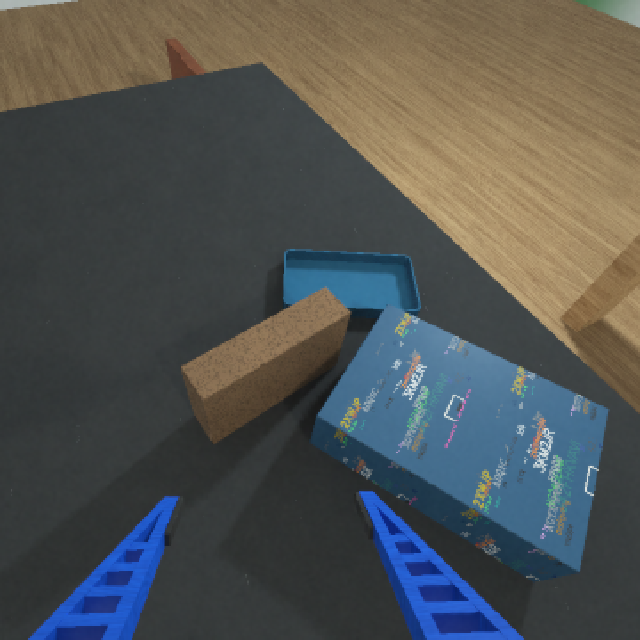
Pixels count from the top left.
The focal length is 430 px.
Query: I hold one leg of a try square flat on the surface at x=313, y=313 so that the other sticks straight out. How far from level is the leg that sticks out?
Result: About 90 deg.
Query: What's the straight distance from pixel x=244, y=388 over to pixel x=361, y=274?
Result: About 29cm.
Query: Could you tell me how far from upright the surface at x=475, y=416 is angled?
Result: About 90 deg.
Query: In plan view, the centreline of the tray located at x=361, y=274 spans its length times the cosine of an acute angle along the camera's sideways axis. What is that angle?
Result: About 1 deg.
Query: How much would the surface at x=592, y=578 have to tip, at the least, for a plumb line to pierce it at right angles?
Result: About 0 deg.
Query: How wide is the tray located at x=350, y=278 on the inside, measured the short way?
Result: About 10cm.
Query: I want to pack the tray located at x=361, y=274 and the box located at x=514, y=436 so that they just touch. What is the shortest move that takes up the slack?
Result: About 3cm.
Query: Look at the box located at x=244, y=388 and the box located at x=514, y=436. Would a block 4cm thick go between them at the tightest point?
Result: No.
